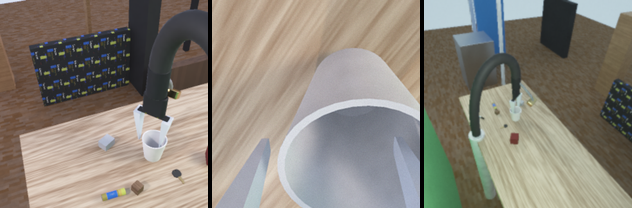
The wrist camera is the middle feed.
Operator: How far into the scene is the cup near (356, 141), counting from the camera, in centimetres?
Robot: 18 centimetres
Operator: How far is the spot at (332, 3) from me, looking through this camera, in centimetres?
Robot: 16 centimetres
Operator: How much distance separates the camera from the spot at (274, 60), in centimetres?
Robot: 18 centimetres
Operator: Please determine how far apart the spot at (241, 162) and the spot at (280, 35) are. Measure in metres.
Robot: 0.11 metres
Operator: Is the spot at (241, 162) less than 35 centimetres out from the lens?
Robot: Yes
